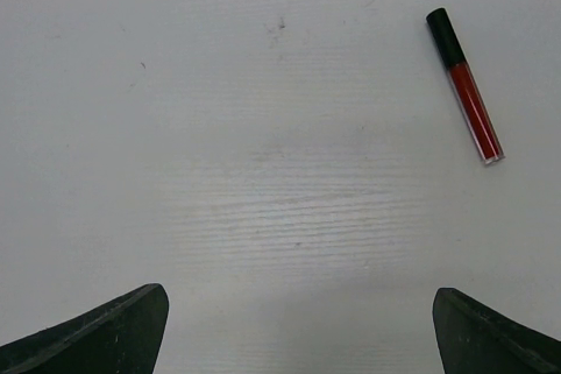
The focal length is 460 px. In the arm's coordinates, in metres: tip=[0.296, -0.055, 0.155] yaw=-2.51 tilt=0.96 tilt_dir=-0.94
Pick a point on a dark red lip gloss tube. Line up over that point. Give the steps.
Dark red lip gloss tube: pixel (444, 35)
Spot straight below the gripper: (310, 288)
Error right in the image ≈ 0.084 m
Error up in the image ≈ 0.158 m
Image right, in the arm's axes = (cos(yaw), sin(yaw)) = (cos(-2.51), sin(-2.51)) = (-0.807, -0.590)
Image up, in the arm's axes = (-sin(yaw), cos(yaw)) = (0.590, -0.807)
Move = error right × image right + error up × image up = 0.084 × (-0.807, -0.590) + 0.158 × (0.590, -0.807) = (0.025, -0.177) m
New position = tip + move = (0.296, -0.055) + (0.025, -0.177) = (0.321, -0.232) m
Length of the move = √(0.025² + (-0.177)²) = 0.179 m
Lined up to begin with (within 0.02 m)? 0.179 ≥ 0.02, so no
